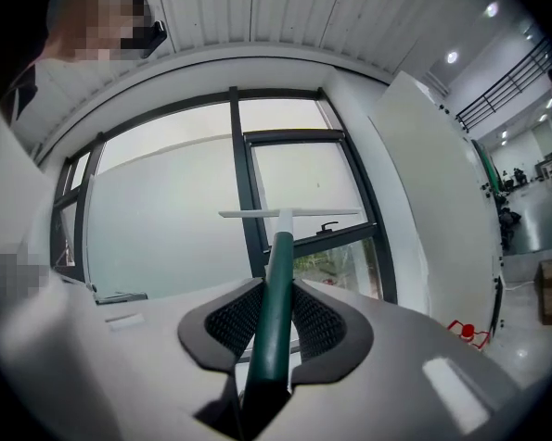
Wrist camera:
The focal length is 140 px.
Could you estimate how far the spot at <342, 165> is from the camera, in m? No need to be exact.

1.03 m.

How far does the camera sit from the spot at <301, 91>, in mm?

1102 mm.

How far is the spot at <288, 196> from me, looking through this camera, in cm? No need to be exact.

92 cm.

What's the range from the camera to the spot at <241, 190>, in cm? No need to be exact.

78 cm.

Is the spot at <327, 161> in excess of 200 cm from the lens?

No.

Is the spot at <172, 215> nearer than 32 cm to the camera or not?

No.

